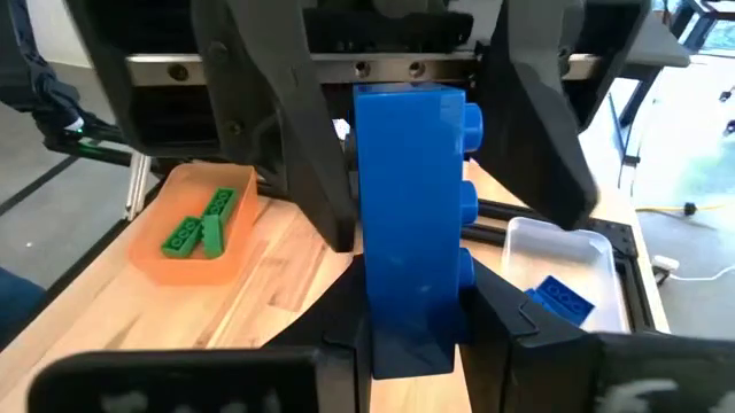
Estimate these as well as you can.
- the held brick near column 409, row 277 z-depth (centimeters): 8
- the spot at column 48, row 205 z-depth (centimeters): 173
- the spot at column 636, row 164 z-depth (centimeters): 203
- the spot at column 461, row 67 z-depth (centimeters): 14
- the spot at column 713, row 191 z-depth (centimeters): 192
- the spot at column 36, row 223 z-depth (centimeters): 166
